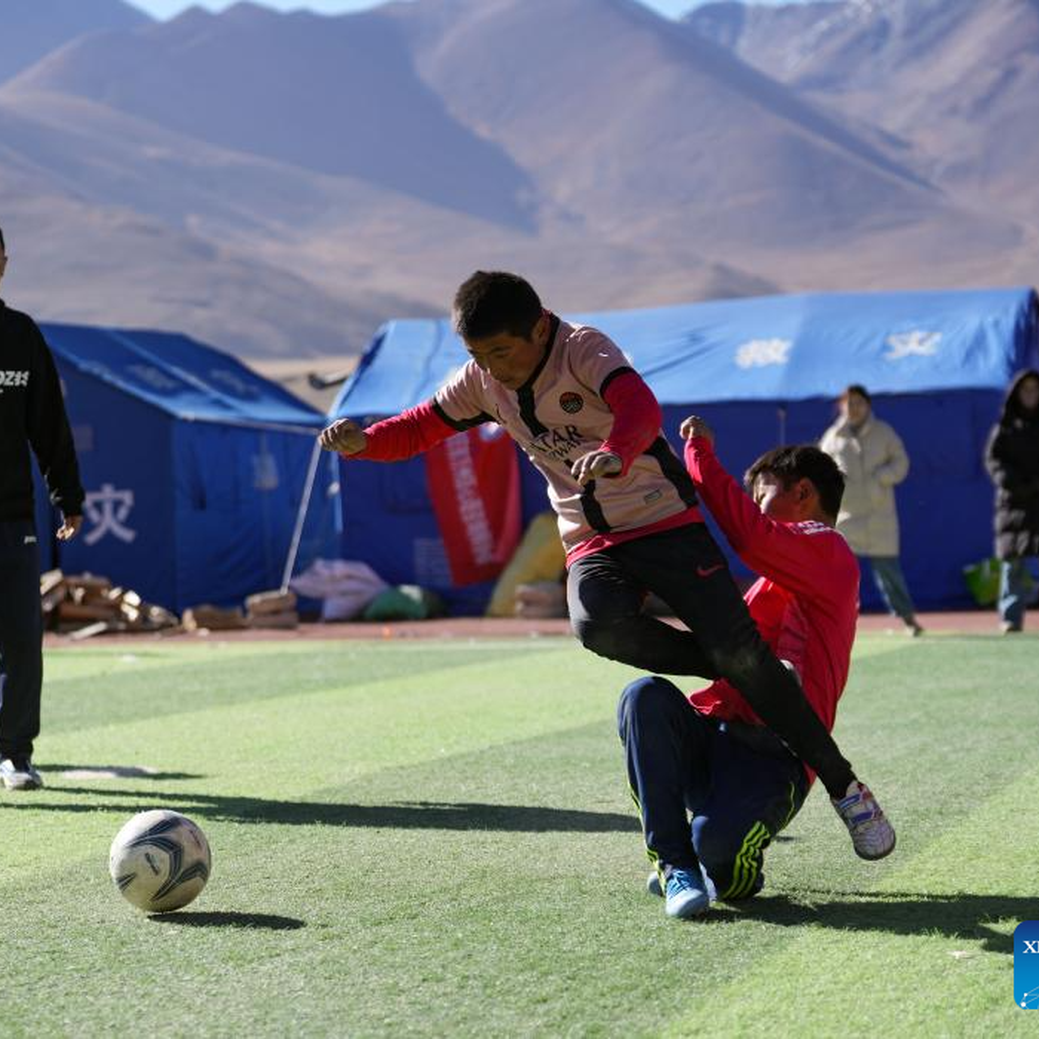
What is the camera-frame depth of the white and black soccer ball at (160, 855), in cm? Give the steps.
Edges: (160, 809), (160, 914)
Real span across the line of sight ≈ 27.5 cm
Span in the image = 914 - 809 = 105 px
Focal length ≈ 1980 px
Distance from the camera = focal length × real span / span in the image = 1980 × 27.5 / 105 = 518.6 cm
